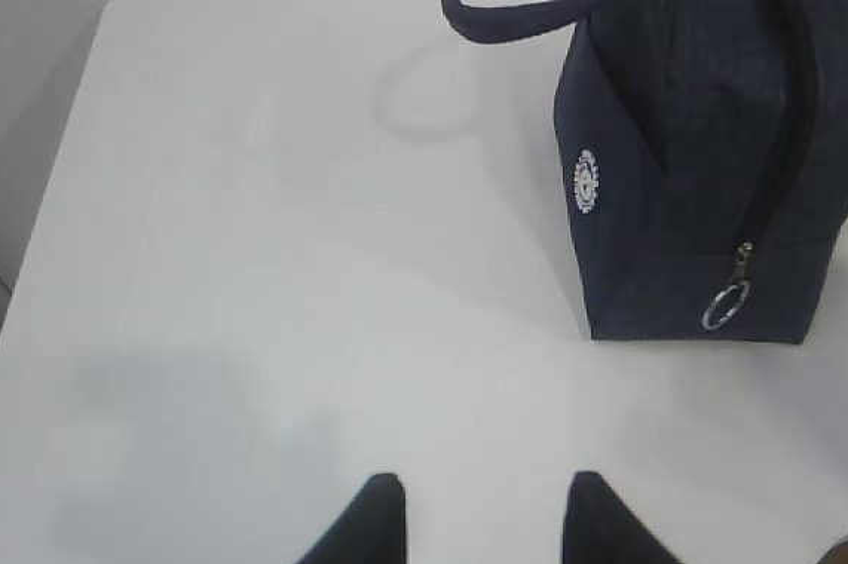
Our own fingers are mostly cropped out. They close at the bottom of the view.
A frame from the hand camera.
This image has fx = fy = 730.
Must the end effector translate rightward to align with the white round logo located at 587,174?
Yep.
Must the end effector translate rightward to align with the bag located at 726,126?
Yep.
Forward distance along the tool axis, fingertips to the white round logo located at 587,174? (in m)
0.355 m.
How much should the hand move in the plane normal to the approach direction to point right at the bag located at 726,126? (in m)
Right: 0.114 m; up: 0.043 m.
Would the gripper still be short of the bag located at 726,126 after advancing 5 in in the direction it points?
Yep.
